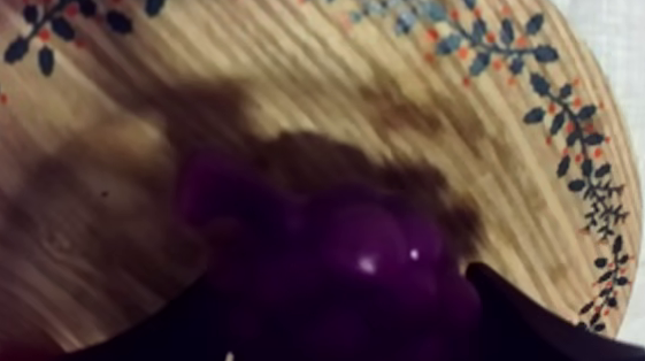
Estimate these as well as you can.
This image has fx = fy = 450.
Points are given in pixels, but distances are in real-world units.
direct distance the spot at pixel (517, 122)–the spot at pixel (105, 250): 14 centimeters
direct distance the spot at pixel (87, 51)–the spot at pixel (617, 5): 18 centimeters
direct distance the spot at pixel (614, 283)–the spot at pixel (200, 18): 19 centimeters
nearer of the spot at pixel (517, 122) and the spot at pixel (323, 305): the spot at pixel (323, 305)
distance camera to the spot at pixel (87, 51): 10 centimeters
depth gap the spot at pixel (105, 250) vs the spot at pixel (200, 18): 2 centimeters
